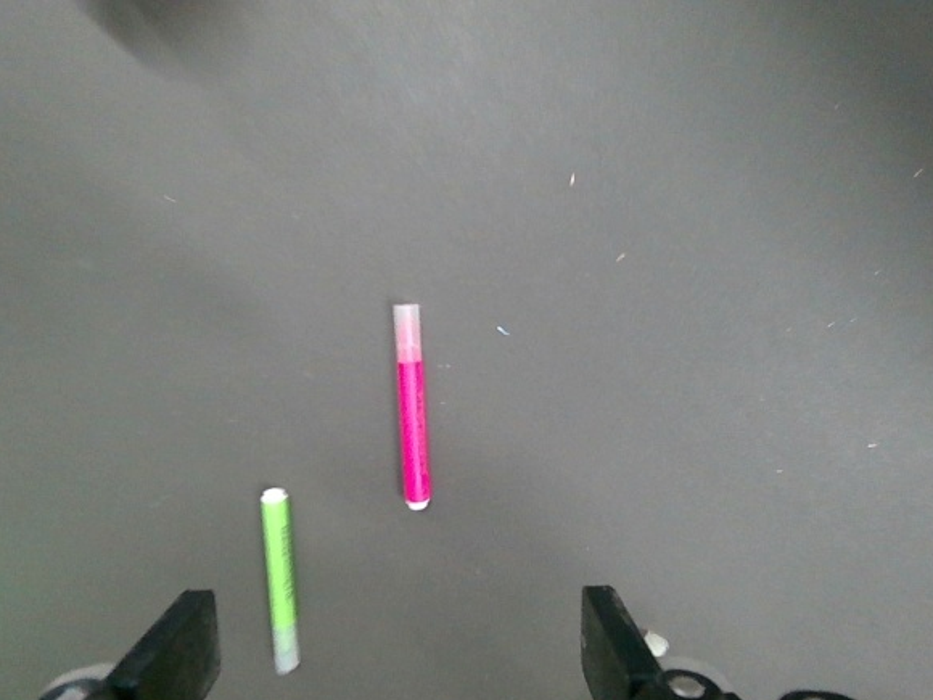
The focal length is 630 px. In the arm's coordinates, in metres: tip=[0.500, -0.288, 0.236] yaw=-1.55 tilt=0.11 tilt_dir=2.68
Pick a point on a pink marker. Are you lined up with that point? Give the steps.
Pink marker: at (412, 407)
Spot straight below the gripper: (443, 421)
Error right in the picture ≈ -0.019 m
Error up in the picture ≈ 0.011 m
Picture right, in the arm's axes = (cos(yaw), sin(yaw)) = (cos(-1.55), sin(-1.55)) = (0.021, -1.000)
Picture up, in the arm's axes = (-sin(yaw), cos(yaw)) = (1.000, 0.021)
Move = error right · picture right + error up · picture up = -0.019 · (0.021, -1.000) + 0.011 · (1.000, 0.021) = (0.011, 0.019) m
New position = tip + move = (0.500, -0.288) + (0.011, 0.019) = (0.511, -0.269) m
Distance to move = √(0.011² + 0.019²) = 0.022 m
Lined up (within 0.02 m)? 0.022 ≥ 0.02, so no
